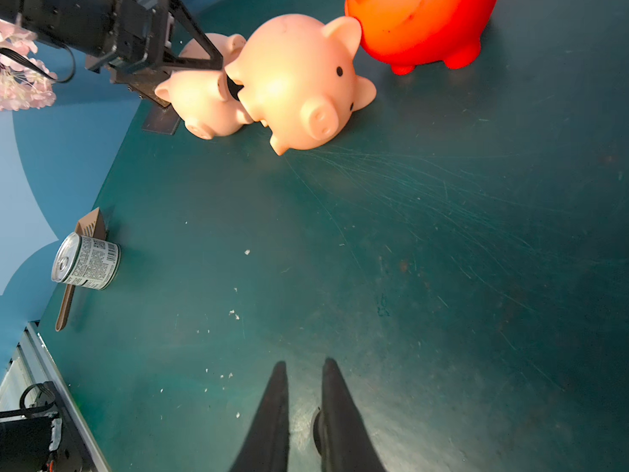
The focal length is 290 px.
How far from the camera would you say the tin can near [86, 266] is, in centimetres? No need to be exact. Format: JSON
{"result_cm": 42}

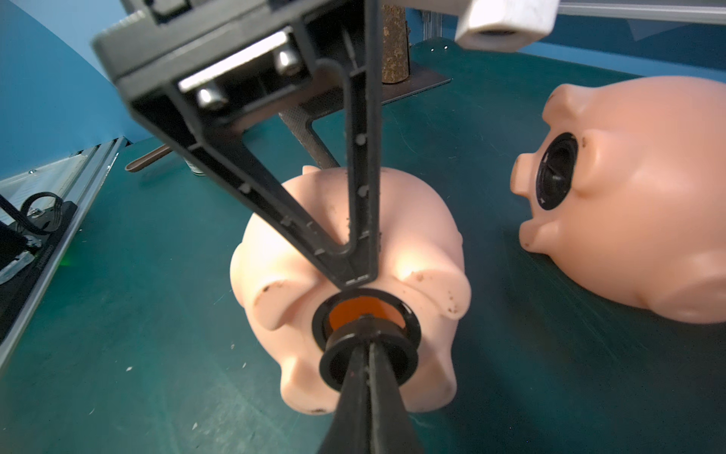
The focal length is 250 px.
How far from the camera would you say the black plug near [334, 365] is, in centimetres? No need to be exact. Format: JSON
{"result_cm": 9}

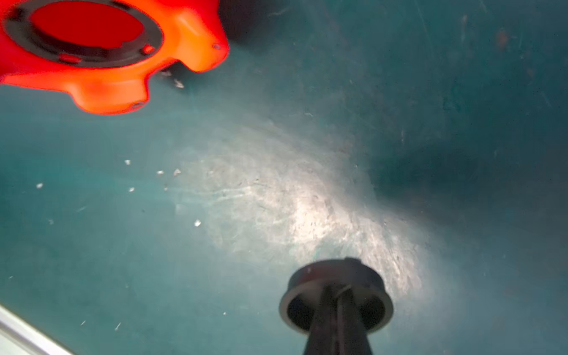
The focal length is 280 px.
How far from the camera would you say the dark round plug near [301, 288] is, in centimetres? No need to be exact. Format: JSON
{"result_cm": 10}

